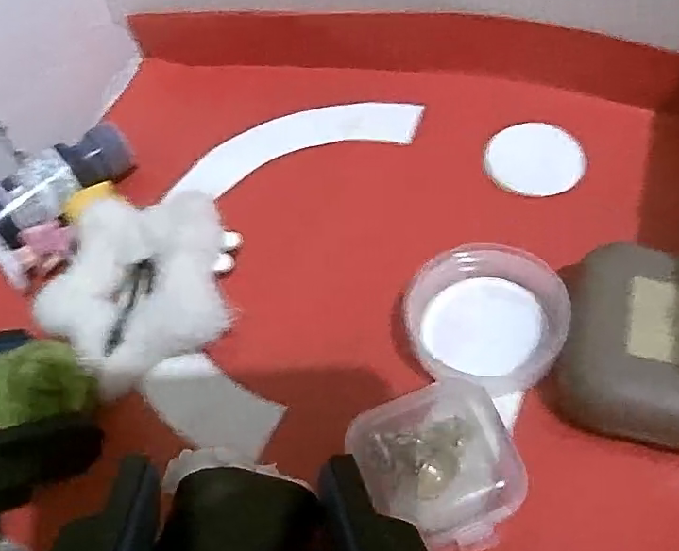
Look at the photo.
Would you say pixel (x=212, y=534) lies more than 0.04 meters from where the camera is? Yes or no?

Yes

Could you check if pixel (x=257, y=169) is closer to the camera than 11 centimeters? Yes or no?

No

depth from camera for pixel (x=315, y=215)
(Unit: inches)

7.1 inches from the camera.

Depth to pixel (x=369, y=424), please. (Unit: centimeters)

Looks like 12.0 centimeters.

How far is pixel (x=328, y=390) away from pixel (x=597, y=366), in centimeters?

About 6.6 centimeters apart.

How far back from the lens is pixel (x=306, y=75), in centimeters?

Approximately 22.3 centimeters.

